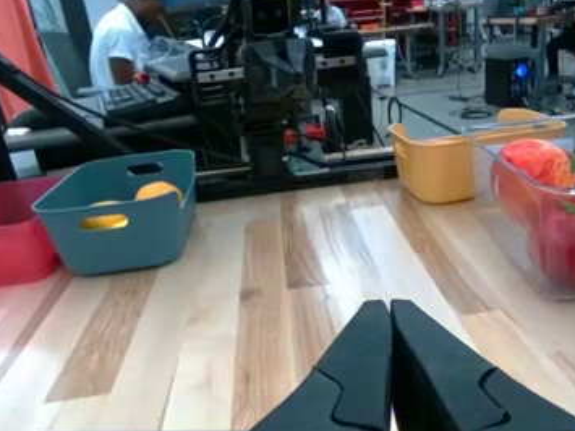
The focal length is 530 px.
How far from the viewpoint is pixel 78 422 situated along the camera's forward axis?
34.8 centimetres

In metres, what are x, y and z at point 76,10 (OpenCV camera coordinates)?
(-1.764, -1.727, 4.658)

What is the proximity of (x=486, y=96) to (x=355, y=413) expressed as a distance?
5647 mm

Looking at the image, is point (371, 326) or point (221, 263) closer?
point (371, 326)

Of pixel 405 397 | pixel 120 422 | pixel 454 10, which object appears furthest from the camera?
pixel 454 10

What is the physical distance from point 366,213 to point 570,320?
29.5cm

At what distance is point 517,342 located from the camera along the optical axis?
36.3 cm

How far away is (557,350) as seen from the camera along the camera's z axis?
1.138ft

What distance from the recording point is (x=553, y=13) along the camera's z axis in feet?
15.62

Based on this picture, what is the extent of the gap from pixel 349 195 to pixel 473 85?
5331mm

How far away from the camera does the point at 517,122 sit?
0.58 m

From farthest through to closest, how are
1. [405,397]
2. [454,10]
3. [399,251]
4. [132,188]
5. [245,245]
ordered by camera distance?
[454,10] > [132,188] > [245,245] > [399,251] > [405,397]

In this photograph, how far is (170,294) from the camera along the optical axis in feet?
1.65

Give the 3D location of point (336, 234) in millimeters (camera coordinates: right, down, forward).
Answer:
(56, 21, 588)

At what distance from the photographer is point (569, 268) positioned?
393 mm

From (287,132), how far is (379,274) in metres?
0.36

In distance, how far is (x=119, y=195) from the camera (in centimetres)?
72.5

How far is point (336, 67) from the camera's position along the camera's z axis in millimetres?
597

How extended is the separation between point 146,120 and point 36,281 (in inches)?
21.55

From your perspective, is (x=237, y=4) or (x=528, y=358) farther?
(x=237, y=4)

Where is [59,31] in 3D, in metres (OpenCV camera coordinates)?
(-1.724, -1.395, 4.201)

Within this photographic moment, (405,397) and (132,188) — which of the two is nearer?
(405,397)

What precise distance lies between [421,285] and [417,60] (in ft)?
19.13
